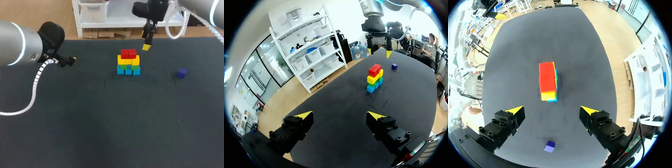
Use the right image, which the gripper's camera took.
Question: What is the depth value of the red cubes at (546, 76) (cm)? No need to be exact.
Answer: Depth: 15 centimetres.

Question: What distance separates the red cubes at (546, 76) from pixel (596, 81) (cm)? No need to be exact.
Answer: My estimate is 20 centimetres.

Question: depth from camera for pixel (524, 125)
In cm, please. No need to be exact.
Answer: Maybe 24 centimetres.

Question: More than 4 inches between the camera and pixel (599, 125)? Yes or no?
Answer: No

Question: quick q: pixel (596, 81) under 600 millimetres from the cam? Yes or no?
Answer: Yes

